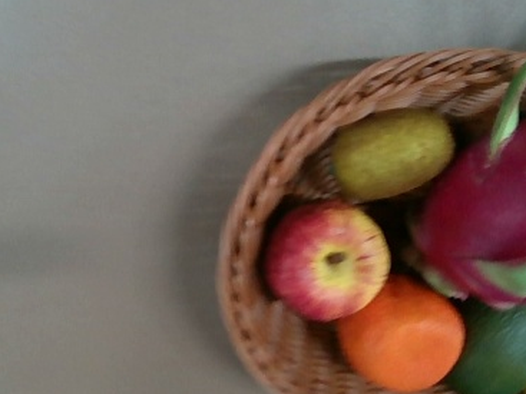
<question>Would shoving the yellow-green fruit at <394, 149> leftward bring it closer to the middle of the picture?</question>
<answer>Yes.</answer>
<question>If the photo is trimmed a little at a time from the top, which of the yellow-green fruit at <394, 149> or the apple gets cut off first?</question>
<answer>The yellow-green fruit.</answer>
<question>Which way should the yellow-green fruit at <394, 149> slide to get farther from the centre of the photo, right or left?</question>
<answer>Right.</answer>
